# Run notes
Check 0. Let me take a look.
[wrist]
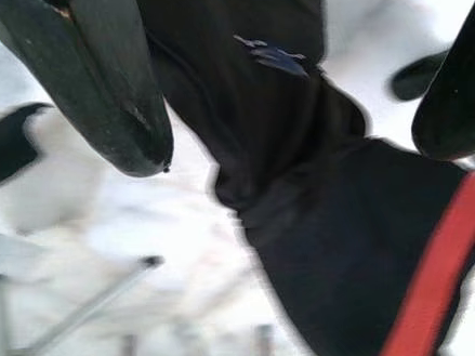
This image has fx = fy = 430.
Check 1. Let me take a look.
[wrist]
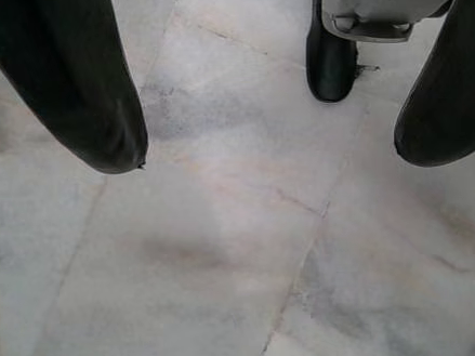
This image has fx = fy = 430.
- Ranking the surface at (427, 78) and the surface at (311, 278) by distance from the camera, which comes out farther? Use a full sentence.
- As for the surface at (427, 78) and the surface at (311, 278), the farther away is the surface at (311, 278).
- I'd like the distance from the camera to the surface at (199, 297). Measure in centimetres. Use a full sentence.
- From the look of it, the surface at (199, 297) is 65.2 cm from the camera.
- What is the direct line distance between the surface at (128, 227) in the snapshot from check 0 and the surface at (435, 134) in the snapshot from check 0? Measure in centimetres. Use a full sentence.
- Between the surface at (128, 227) in the snapshot from check 0 and the surface at (435, 134) in the snapshot from check 0, the distance is 100.4 cm.
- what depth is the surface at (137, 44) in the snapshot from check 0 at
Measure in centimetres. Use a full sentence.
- The z-distance from the camera to the surface at (137, 44) in the snapshot from check 0 is 7.8 cm.
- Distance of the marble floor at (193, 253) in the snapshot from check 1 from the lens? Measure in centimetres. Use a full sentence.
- The distance from the camera to the marble floor at (193, 253) in the snapshot from check 1 is 65.1 cm.
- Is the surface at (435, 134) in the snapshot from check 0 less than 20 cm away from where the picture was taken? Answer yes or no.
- Yes
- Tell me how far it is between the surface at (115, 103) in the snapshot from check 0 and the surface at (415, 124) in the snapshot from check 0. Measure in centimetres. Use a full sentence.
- Measured point to point, the surface at (115, 103) in the snapshot from check 0 and the surface at (415, 124) in the snapshot from check 0 are 7.1 cm apart.
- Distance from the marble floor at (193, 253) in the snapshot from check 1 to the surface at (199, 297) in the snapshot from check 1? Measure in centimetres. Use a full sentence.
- The surface at (199, 297) in the snapshot from check 1 and the marble floor at (193, 253) in the snapshot from check 1 sit about 6.7 cm from each other.
